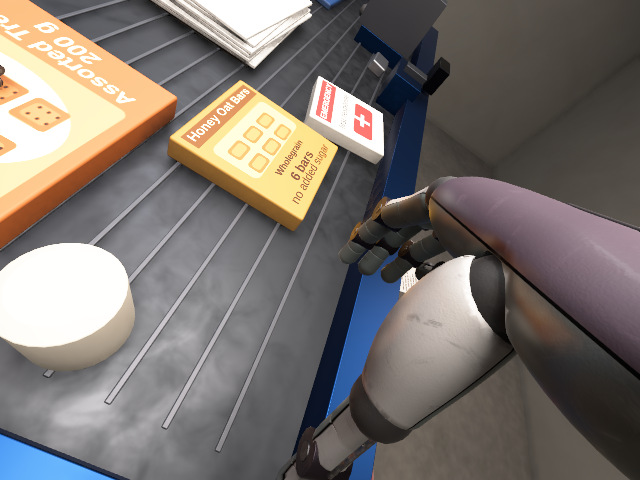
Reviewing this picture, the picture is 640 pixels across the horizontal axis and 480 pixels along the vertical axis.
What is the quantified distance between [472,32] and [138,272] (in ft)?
10.684

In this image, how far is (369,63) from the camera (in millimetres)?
1159

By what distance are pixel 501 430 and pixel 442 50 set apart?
2939 millimetres

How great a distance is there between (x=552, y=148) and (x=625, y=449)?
3.464 meters

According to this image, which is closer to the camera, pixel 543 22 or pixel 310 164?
pixel 310 164

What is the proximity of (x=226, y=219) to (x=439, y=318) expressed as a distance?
1.673 feet

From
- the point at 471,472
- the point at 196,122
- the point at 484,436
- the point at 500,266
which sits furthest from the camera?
the point at 484,436

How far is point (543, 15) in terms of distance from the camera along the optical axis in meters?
2.461

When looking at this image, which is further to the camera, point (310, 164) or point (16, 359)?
point (310, 164)

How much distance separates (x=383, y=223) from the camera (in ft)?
0.590

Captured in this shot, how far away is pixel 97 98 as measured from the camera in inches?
18.86

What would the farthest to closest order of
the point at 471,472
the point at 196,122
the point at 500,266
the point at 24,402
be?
the point at 471,472 → the point at 196,122 → the point at 24,402 → the point at 500,266

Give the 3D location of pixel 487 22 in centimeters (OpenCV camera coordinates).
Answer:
(138.0, -179.1, 258.8)

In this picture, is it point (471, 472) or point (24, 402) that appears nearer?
point (24, 402)

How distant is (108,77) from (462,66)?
10.326ft

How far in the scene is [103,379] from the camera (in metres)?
0.361

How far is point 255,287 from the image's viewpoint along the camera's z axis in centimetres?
50.9

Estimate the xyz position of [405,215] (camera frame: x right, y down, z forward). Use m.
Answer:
(0.041, -0.012, 0.150)

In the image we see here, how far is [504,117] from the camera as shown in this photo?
305.0 cm

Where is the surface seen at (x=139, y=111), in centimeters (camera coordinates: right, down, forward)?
(-29.0, -20.6, 50.4)

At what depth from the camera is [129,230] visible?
459mm

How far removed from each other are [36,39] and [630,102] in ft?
10.911

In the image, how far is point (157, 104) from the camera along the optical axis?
0.529m
